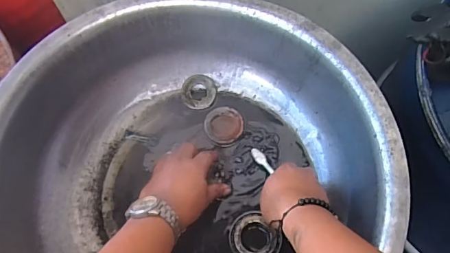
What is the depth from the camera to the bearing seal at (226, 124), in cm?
63.1
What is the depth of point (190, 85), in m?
0.643
